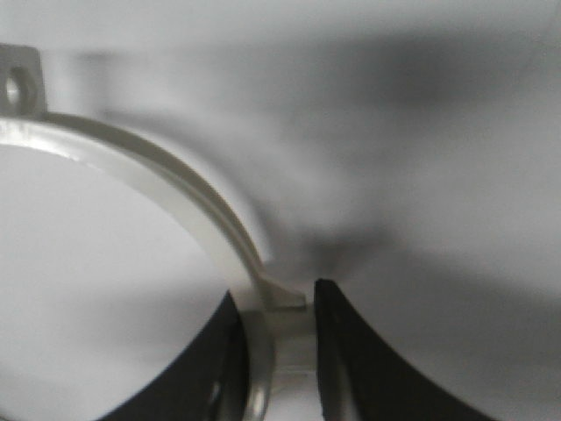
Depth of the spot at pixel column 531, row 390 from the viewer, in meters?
The depth is 0.140 meters.
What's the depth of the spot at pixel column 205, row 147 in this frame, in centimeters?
Approximately 13.1 centimeters.
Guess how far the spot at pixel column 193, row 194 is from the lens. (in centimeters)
Depth: 9.6 centimeters.
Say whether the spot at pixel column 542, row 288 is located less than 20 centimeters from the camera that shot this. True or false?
True
